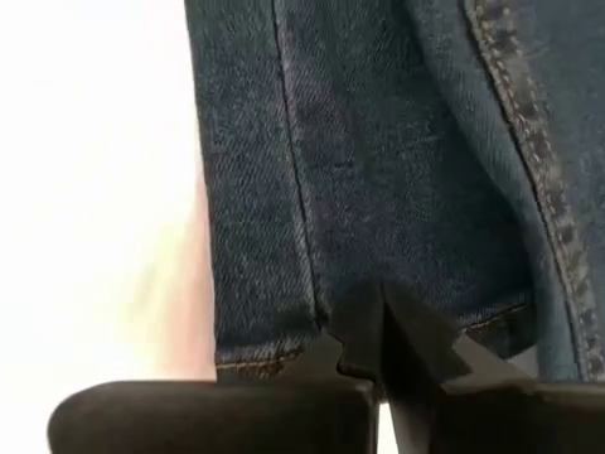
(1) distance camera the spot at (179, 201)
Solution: 95 mm
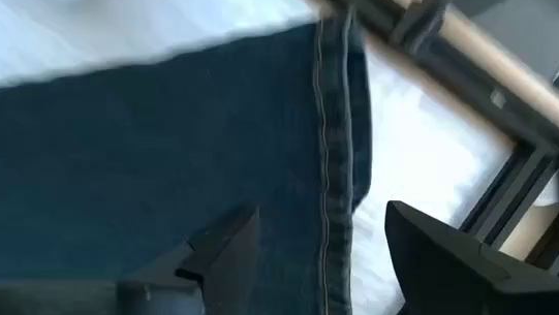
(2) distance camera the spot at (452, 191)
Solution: 225 mm
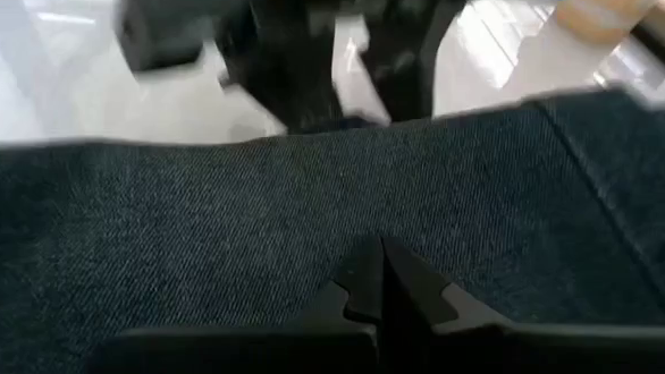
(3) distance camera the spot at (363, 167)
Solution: 130 mm
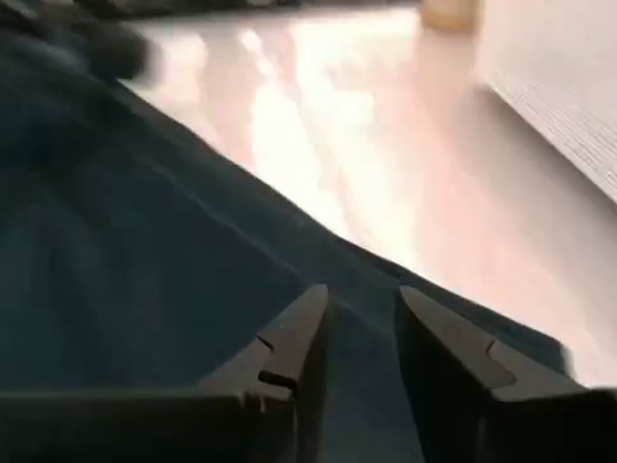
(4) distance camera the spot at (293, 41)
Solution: 501 mm
